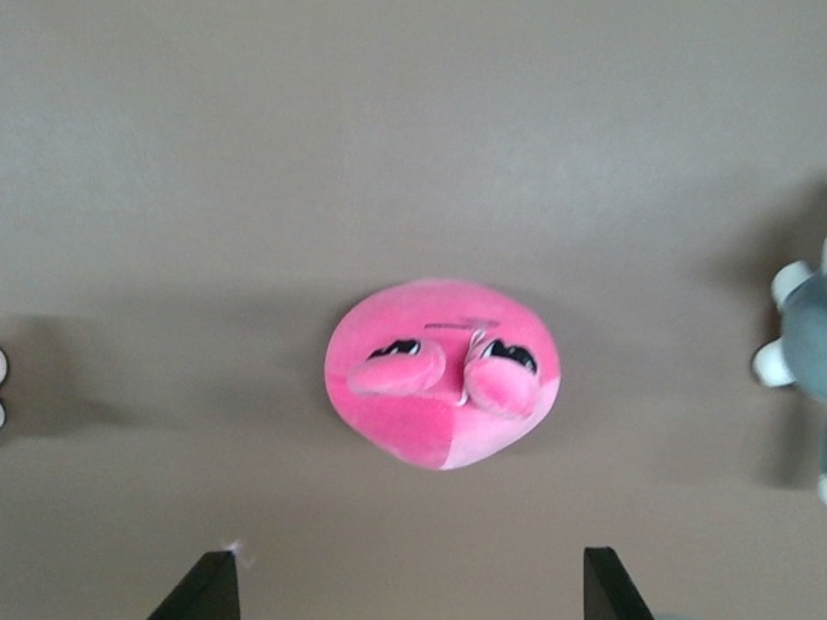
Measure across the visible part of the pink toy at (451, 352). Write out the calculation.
Real size ≈ 14.9 cm
Edge pixels: (393, 453), (489, 289)
Size in the image = √((489 - 393)² + (453 - 289)²) = 190 px
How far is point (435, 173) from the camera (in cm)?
51.9
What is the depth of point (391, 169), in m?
0.519
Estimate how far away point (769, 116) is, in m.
0.502
